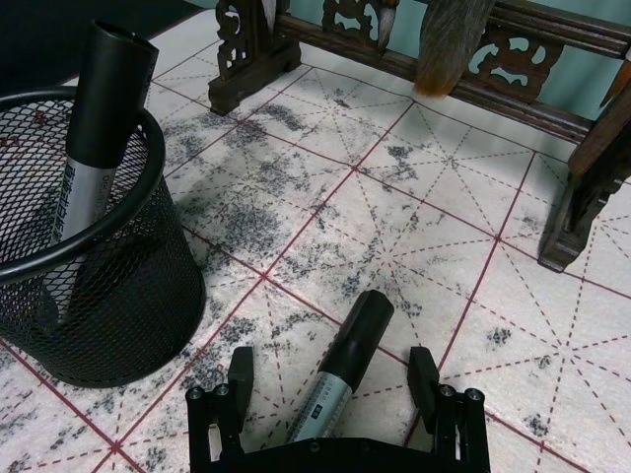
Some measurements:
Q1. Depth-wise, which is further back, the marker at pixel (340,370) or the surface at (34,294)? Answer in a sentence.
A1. Ranking the marker at pixel (340,370) and the surface at (34,294) by depth, the farther comes out as the marker at pixel (340,370).

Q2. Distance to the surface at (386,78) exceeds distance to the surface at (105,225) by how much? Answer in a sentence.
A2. The surface at (386,78) is farther from the camera than the surface at (105,225) by 225 mm.

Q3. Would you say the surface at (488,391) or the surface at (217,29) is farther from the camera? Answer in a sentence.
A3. Between the surface at (488,391) and the surface at (217,29), the greater distance from the camera belongs to the surface at (217,29).

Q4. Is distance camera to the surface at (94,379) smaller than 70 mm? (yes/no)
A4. No

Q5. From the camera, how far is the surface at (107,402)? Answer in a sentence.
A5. From the viewpoint of this photo, the surface at (107,402) is 168 mm away.

